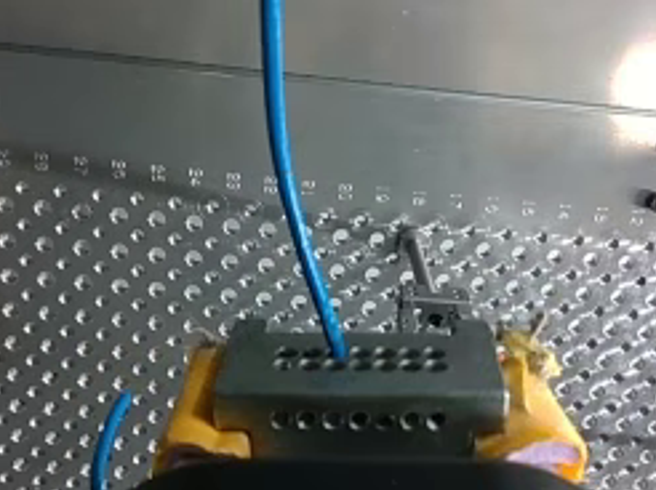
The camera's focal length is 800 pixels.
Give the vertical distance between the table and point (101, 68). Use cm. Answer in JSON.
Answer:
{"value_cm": 0}
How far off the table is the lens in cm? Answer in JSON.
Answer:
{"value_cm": 42}
